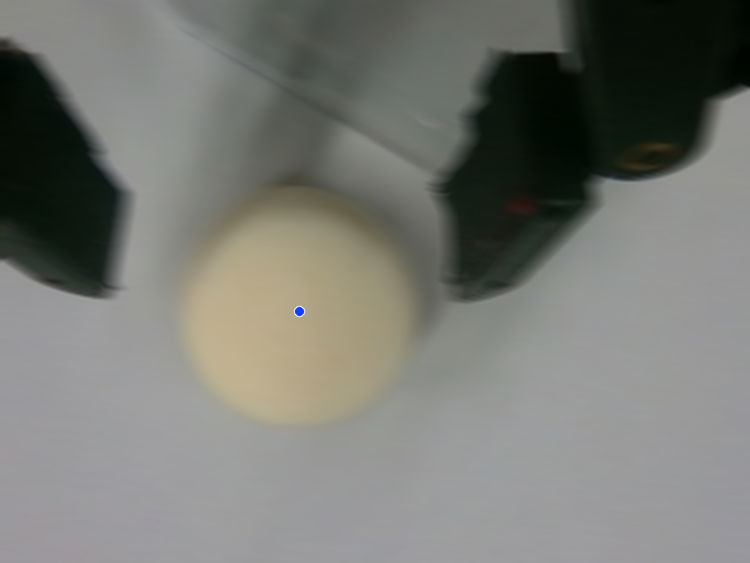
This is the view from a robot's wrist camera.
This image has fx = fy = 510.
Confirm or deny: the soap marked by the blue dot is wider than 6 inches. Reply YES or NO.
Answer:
NO.
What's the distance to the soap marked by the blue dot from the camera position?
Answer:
About 5 inches.
